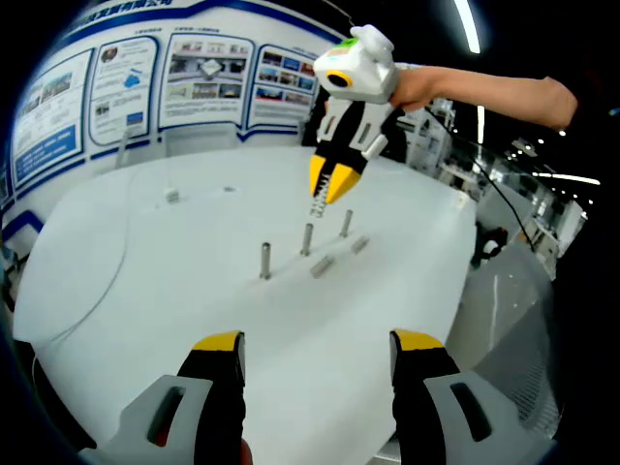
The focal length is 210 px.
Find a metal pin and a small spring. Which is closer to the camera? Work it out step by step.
Metal pin: at (308, 225), depth ≈ 32.1 cm
Small spring: at (320, 202), depth ≈ 23.6 cm
Depths: 23.6 < 32.1
Answer: small spring
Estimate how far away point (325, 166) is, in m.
0.228
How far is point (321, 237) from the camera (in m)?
0.406
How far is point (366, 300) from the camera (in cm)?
28.5
